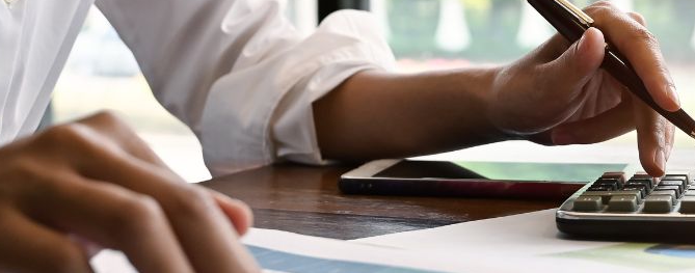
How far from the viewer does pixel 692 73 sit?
2638 mm

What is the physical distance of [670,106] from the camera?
0.86 meters

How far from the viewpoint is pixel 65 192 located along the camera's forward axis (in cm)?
48

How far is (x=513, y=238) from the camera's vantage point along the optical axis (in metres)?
0.73

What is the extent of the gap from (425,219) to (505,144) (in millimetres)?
437

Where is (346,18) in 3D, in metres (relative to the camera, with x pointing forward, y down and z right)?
(1.24, -0.11, 0.00)

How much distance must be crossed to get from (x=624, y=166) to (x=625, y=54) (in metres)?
0.10

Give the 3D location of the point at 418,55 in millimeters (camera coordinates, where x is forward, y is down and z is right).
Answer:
(2948, -173, 150)

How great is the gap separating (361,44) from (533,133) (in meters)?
0.24

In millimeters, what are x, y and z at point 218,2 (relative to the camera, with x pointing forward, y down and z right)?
(1292, -125, -121)

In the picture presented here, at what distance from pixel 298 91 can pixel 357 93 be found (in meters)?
0.07

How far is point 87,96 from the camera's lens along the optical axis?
3214 millimetres

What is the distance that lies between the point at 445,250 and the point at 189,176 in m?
2.20

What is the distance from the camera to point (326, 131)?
112cm

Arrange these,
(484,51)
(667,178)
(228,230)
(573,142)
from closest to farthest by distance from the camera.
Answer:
(228,230) → (667,178) → (573,142) → (484,51)

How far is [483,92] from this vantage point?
1029 millimetres

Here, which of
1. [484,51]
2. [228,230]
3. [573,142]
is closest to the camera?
[228,230]

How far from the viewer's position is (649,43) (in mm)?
882

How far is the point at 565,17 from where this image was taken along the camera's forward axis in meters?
0.90

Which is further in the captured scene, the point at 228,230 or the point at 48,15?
the point at 48,15

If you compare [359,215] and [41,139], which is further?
[359,215]

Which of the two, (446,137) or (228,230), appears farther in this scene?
(446,137)

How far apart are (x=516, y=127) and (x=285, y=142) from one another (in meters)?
0.21
